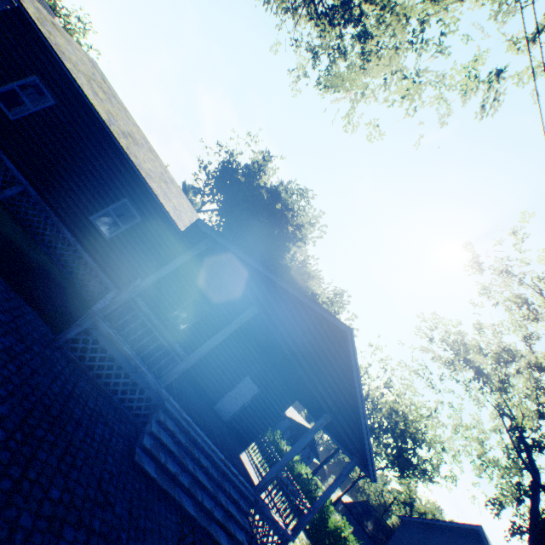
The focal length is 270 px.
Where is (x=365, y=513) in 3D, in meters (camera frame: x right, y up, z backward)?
(10.44, -27.02, -30.50)

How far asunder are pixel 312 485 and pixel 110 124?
28.1 meters

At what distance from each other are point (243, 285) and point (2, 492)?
5.99m

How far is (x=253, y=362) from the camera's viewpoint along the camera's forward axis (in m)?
14.0

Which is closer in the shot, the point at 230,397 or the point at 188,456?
the point at 188,456

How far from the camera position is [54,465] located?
411 centimetres

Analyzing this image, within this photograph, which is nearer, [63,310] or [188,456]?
[188,456]

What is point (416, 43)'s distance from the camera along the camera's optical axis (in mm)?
9805

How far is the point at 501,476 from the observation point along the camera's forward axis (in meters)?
16.0

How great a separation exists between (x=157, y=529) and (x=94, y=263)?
9.14 meters

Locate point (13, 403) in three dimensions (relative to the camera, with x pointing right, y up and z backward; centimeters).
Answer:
(-401, -202, -422)

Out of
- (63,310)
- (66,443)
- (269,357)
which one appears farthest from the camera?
(269,357)

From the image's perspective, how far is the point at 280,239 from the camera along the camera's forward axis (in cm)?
4350

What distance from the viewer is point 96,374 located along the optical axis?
732 centimetres

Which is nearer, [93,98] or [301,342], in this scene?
[301,342]

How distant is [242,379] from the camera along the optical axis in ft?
45.1

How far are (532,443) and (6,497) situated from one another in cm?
2392

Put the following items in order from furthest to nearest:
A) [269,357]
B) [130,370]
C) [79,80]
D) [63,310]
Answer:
[269,357] → [79,80] → [63,310] → [130,370]

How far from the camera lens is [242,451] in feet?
40.1

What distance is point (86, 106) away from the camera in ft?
34.7

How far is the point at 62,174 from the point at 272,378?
12967mm

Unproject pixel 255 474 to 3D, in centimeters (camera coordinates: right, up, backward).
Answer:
(-72, -838, -1130)

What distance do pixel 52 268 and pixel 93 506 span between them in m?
8.40
